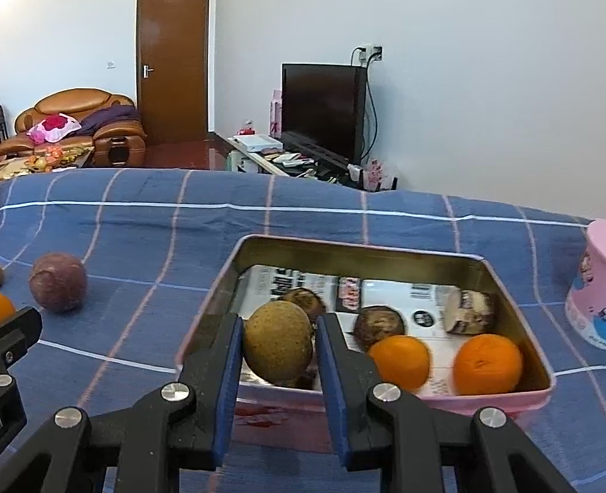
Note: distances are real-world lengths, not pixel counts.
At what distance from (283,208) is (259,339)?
9.17 inches

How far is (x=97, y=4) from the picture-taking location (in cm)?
287.9

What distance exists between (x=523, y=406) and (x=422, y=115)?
4.530ft

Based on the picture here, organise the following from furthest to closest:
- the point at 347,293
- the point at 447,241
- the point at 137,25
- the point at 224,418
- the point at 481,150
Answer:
the point at 137,25, the point at 481,150, the point at 447,241, the point at 347,293, the point at 224,418

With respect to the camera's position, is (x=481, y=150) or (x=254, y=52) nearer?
(x=481, y=150)

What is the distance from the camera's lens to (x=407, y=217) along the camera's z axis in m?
0.328

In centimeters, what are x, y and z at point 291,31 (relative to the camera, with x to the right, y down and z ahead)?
(-5.2, -145.7, 212.1)

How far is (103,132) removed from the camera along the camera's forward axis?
8.957ft

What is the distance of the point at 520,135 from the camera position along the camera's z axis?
37.65 inches

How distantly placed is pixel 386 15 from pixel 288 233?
4.931ft

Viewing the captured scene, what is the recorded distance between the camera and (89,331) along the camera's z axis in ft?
0.740

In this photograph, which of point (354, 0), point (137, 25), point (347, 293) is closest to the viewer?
point (347, 293)

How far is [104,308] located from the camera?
252 mm

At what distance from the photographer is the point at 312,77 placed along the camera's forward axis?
1722 millimetres

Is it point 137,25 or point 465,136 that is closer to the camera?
point 465,136

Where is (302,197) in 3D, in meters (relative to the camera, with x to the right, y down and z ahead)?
(0.000, -0.047, 0.340)

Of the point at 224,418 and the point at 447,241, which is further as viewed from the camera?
the point at 447,241

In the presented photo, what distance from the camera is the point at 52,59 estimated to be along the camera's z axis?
288.7cm

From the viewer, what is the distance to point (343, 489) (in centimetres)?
14.7

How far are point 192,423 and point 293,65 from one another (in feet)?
6.824

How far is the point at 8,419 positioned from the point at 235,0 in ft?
12.651

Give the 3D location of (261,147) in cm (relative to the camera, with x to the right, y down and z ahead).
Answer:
(-24.6, -60.1, 210.5)

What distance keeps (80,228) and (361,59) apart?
62.20 inches
